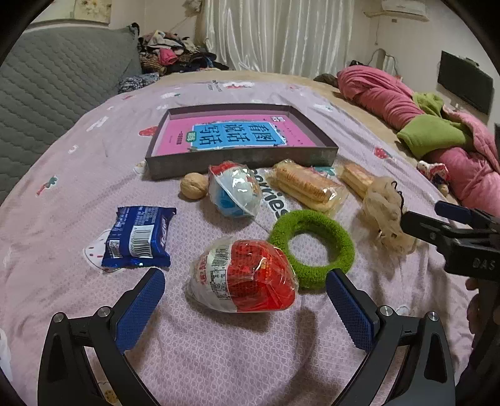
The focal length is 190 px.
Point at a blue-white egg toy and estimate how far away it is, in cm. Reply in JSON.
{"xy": [234, 190], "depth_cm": 17.9}
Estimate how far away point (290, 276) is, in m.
0.112
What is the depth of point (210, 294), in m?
0.113
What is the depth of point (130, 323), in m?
0.064
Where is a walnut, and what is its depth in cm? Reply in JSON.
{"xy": [194, 186], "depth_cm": 22.0}
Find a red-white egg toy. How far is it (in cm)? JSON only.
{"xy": [247, 276], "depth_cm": 10.4}
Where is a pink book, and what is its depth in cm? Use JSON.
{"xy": [237, 137], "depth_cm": 33.5}
